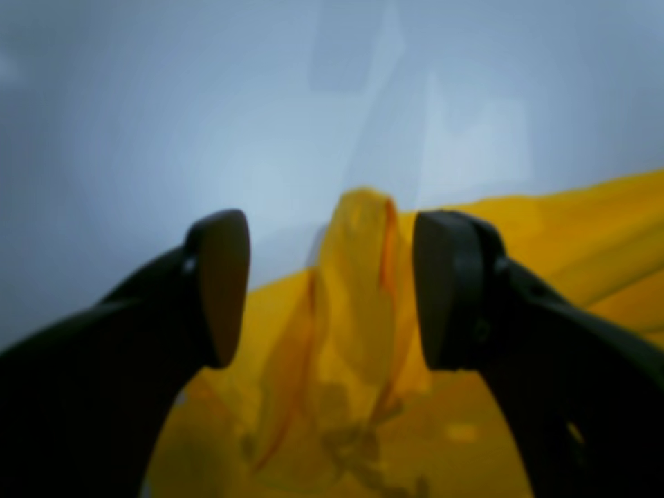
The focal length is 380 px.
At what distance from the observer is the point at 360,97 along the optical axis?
0.676 ft

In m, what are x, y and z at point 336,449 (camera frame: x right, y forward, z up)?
(0.002, 0.192, -0.103)

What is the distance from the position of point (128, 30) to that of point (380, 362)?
9.43 inches

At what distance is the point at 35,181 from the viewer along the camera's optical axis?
222mm

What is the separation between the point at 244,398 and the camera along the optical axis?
196mm

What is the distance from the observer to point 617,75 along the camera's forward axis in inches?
7.52

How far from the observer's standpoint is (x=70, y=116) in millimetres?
224

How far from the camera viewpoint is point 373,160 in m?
0.203

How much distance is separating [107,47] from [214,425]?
0.226 m

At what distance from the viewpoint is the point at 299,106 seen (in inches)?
8.25

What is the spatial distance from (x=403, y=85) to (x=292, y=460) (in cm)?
20.9

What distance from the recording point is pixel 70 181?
22.0cm

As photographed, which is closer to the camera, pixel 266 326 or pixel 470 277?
pixel 470 277

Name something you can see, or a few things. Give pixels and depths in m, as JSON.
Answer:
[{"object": "shirt", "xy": [360, 277], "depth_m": 0.190}]

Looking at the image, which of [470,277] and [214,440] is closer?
[470,277]

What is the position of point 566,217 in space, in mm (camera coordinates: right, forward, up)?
(120, 189, 16)

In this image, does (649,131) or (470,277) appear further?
(649,131)

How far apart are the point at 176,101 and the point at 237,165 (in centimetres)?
5.4
